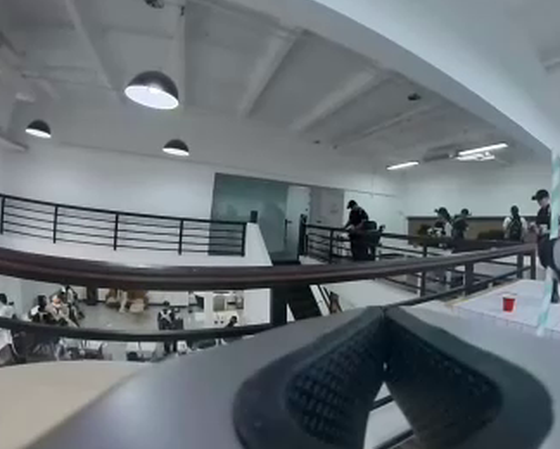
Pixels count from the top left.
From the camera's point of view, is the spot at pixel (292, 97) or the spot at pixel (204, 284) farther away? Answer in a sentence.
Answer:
The spot at pixel (292, 97) is the more distant one.
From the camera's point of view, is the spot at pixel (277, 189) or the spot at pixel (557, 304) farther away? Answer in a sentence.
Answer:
The spot at pixel (277, 189) is the more distant one.
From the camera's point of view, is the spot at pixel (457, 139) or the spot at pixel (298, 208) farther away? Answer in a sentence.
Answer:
The spot at pixel (298, 208) is the more distant one.
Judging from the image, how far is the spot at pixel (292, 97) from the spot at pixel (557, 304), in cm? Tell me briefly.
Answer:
~542 cm
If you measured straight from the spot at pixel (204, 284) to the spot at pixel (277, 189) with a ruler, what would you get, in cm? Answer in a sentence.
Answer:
I'd say 635 cm.
